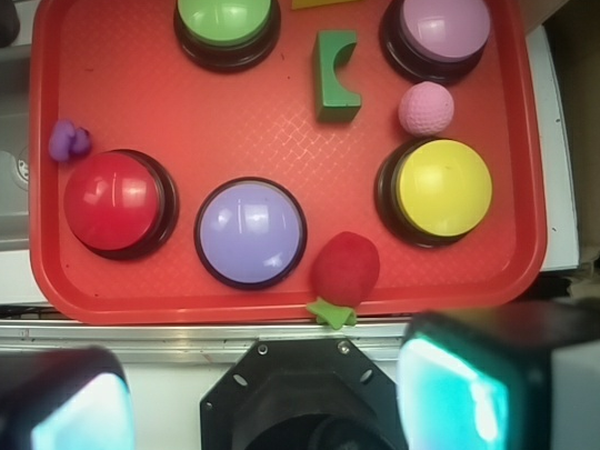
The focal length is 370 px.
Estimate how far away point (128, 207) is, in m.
0.26
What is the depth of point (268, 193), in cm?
26.3
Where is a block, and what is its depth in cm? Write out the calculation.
Position in the image: (337, 75)
Edges: (336, 30), (339, 122)
Size in pixels = √((339 − 336)² + (122 − 30)²) = 92 px
True size ≈ 6.9 cm
Depth = focal length × true size ÷ size in pixels = 370 × 6.9 ÷ 92 = 27.8 cm
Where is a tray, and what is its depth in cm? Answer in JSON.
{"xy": [157, 110], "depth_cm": 29.7}
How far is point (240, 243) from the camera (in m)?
0.26
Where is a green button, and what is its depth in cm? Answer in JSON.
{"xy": [225, 5], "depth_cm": 26.8}
